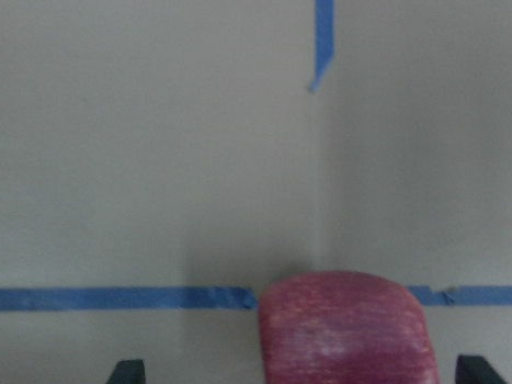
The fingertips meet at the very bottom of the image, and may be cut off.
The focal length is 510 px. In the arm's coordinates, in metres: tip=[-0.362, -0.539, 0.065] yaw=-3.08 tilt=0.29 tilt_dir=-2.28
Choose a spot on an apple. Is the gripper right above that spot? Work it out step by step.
Apple: pixel (350, 365)
Where the gripper would land: (274, 348)
Error right in the picture ≈ 0.025 m
Error up in the picture ≈ -0.005 m
Picture right, in the arm's axes = (cos(yaw), sin(yaw)) = (cos(-3.08), sin(-3.08)) = (-0.998, -0.062)
Picture up, in the arm's axes = (-sin(yaw), cos(yaw)) = (0.062, -0.998)
Move = error right × picture right + error up × picture up = 0.025 × (-0.998, -0.062) + (-0.005) × (0.062, -0.998) = (-0.025, 0.003) m
Target = tip + move = (-0.362, -0.539) + (-0.025, 0.003) = (-0.387, -0.536) m
Length of the move = √((-0.025)² + 0.003²) = 0.025 m
Lined up (within 0.02 m)? 0.025 ≥ 0.02, so no
